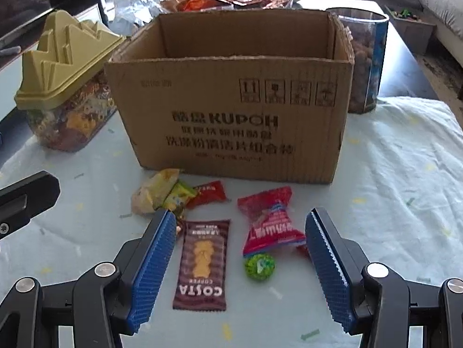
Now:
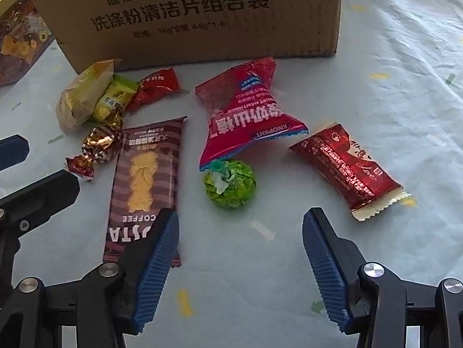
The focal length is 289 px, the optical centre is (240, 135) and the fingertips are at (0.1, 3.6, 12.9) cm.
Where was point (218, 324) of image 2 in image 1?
[246, 344]
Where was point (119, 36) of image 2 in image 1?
[184, 152]
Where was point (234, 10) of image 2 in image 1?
[269, 153]
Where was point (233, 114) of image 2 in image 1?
[265, 226]
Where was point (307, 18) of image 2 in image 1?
[315, 162]
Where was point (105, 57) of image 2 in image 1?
[172, 165]
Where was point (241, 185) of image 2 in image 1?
[268, 268]
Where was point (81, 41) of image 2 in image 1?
[153, 148]
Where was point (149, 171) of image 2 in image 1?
[207, 253]
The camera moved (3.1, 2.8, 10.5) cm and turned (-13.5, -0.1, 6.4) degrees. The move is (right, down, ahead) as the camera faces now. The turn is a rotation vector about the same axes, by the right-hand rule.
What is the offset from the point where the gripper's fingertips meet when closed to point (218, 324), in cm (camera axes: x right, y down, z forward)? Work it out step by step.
Match in image 1: (246, 344)
Lens distortion: too large to triangulate
Estimated depth ≈ 11.1 cm
Right of the camera ≈ -1.0 cm
Down from the camera ≈ 8.5 cm
From the fingertips = (right, down, depth) - fingertips = (-1.0, 8.5, 11.1) - (0.1, 3.6, 12.9) = (-1.1, 4.9, -1.8) cm
Would the fingertips close on that exact spot? no
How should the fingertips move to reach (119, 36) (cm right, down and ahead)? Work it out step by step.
Match in image 1: (184, 152)
Lens distortion: too large to triangulate
Estimated depth ≈ 19.8 cm
Right of the camera ≈ -9.3 cm
Down from the camera ≈ -7.6 cm
From the fingertips = (right, down, depth) - fingertips = (-9.3, -7.6, 19.8) - (0.1, 3.6, 12.9) = (-9.4, -11.2, 6.9) cm
Would the fingertips close on that exact spot? no
